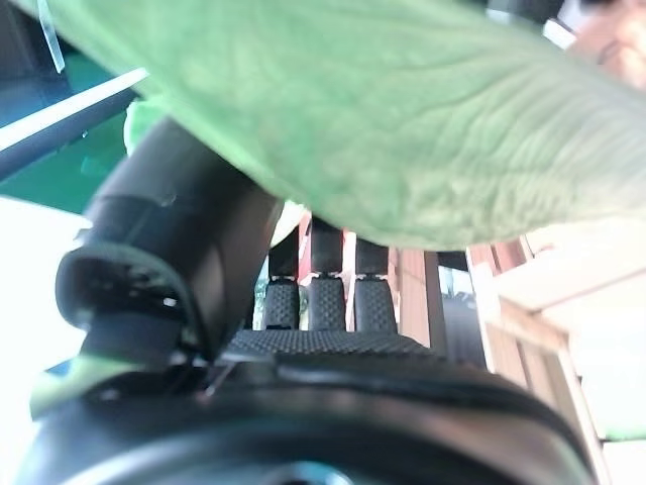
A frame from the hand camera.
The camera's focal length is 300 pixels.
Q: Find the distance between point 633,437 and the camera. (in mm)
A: 300 mm
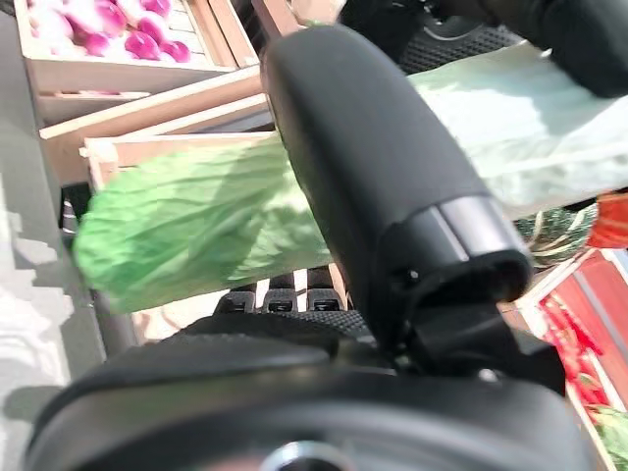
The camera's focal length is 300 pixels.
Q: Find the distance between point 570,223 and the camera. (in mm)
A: 383 mm
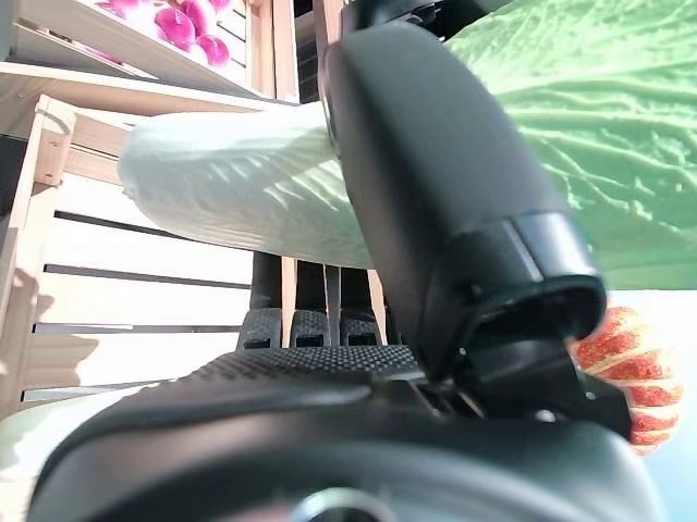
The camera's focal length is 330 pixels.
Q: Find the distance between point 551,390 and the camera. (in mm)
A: 56 mm
